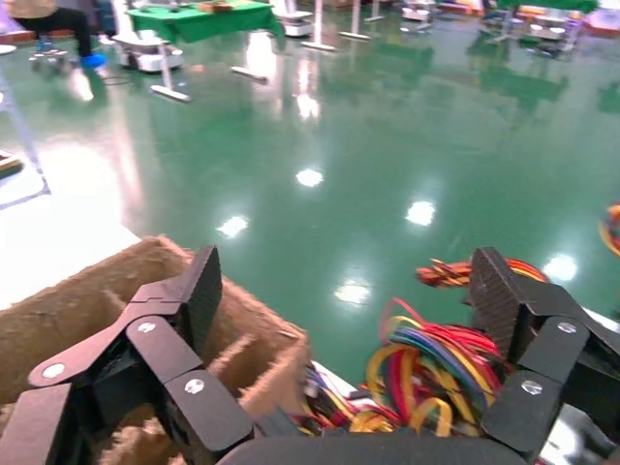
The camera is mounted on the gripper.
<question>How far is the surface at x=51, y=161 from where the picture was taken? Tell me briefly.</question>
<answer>Maybe 287 cm.</answer>
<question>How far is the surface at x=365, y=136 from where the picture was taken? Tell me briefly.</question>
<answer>Maybe 323 cm.</answer>
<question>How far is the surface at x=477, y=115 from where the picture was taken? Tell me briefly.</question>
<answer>Maybe 360 cm.</answer>
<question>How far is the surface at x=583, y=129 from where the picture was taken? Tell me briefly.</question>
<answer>Maybe 341 cm.</answer>
